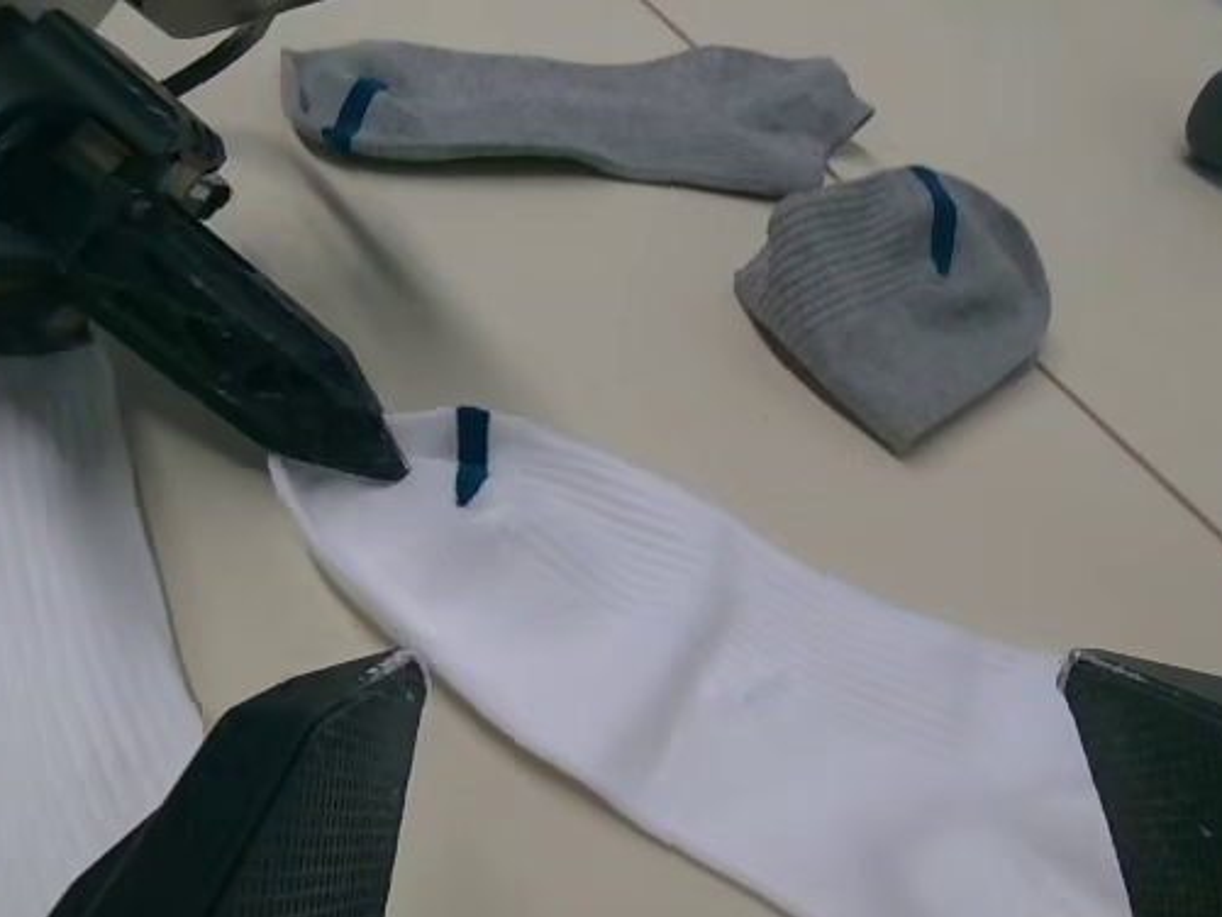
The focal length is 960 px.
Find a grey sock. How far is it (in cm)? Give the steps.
Pixel: (896, 281)
Opposite edges: (813, 193), (996, 382)
Span in pixels = √((996 - 813)² + (382 - 193)²) = 263 px
Real span ≈ 8.0 cm
Depth = focal length × real span / span in pixels = 960 × 8.0 / 263 = 29.2 cm
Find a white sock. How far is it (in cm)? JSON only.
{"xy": [869, 762], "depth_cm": 20.8}
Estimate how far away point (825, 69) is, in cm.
37.4
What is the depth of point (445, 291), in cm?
26.4
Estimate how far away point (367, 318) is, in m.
0.250
